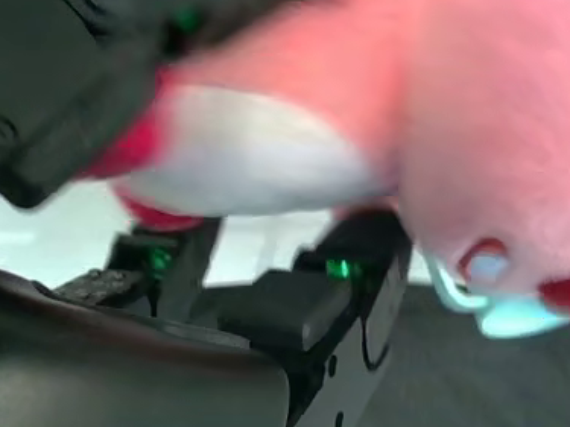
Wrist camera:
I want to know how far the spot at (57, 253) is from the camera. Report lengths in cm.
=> 40.2 centimetres.
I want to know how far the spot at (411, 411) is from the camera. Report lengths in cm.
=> 82.0 centimetres.
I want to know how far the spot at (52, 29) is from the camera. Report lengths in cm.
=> 7.7 centimetres.
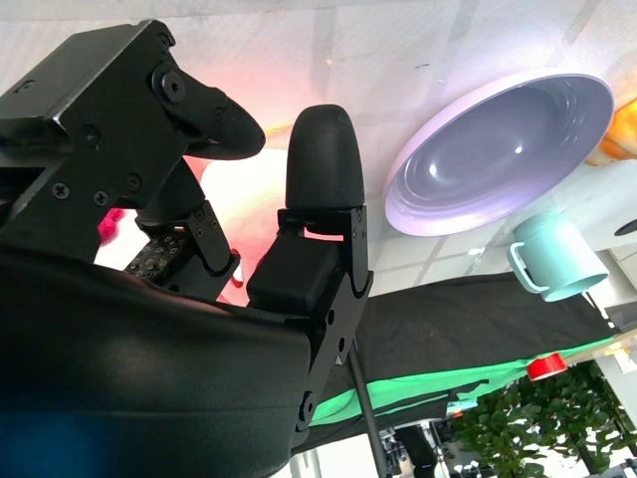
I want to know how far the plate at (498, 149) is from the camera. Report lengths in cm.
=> 34.9 centimetres.
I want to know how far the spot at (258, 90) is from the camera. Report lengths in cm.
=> 23.4 centimetres.
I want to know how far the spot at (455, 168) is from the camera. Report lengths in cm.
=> 35.6 centimetres.
